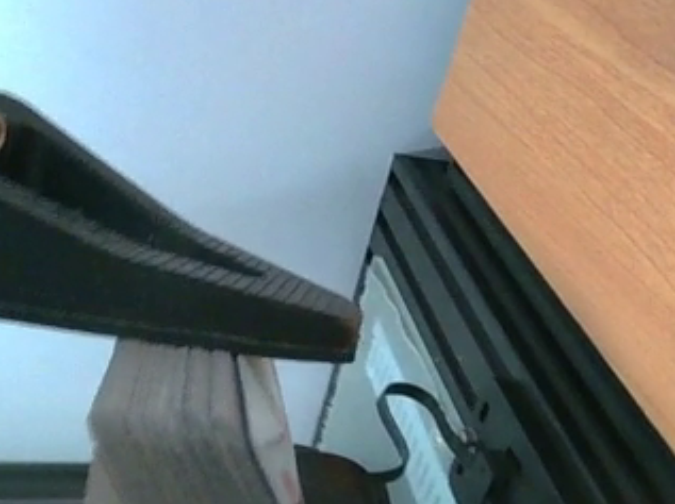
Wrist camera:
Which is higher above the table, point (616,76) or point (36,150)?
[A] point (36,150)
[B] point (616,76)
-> [A] point (36,150)
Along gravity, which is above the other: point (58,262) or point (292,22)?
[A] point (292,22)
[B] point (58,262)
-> [B] point (58,262)
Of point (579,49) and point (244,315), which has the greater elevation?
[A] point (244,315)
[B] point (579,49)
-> [A] point (244,315)
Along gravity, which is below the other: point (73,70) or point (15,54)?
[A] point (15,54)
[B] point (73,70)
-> [B] point (73,70)
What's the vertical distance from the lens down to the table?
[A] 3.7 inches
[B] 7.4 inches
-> [B] 7.4 inches
